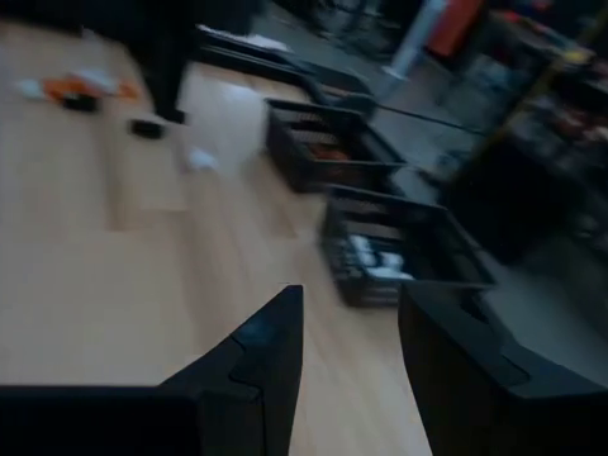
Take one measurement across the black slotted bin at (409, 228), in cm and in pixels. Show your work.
Real size ≈ 16.4 cm
Edges: (320, 241), (485, 269)
Size in pixels = √((485 − 320)² + (269 − 241)²) = 167 px
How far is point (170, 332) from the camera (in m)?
0.26
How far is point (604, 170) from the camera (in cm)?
232.0
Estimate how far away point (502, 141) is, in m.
2.25
